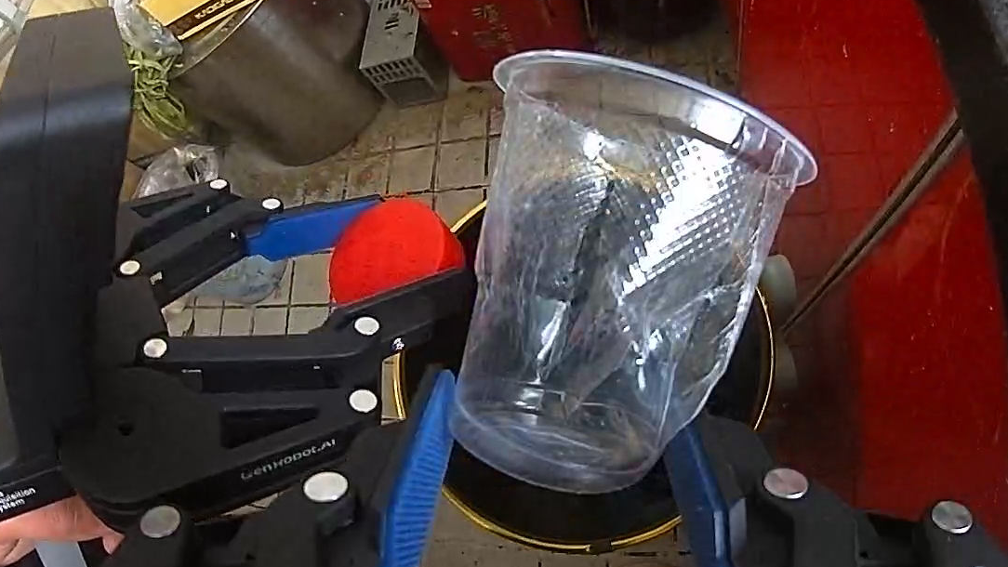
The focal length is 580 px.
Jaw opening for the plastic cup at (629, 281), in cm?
Around 5.2 centimeters across.
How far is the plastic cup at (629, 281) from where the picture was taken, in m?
It's about 0.094 meters away.
